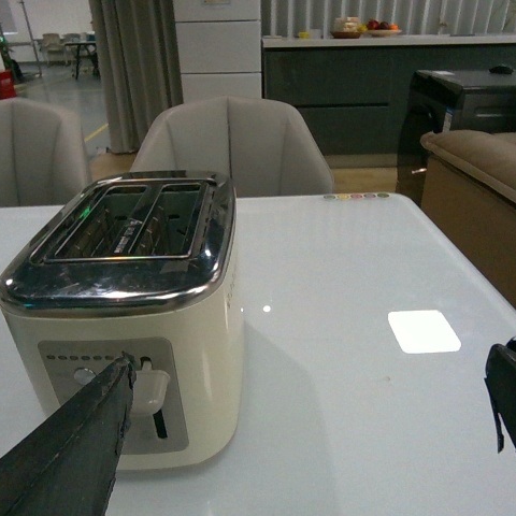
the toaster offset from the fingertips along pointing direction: 16 cm
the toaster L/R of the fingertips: Left
